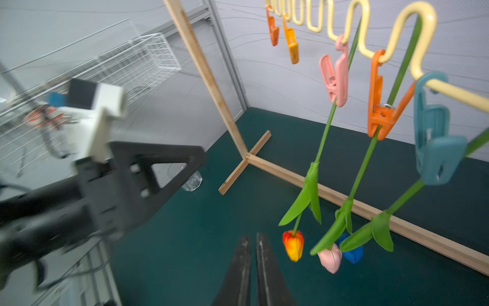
### How far are the fingers' ends from the teal clothespin?
approx 12.8 cm

